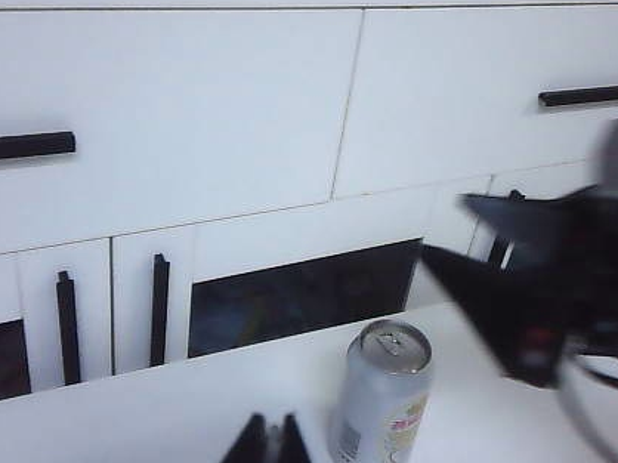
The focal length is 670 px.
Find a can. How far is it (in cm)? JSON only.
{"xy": [376, 419], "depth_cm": 48.0}
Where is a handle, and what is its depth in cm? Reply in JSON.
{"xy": [40, 144], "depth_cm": 46.9}
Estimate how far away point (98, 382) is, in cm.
56.9
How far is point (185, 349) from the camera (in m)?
0.657
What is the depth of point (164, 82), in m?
0.499
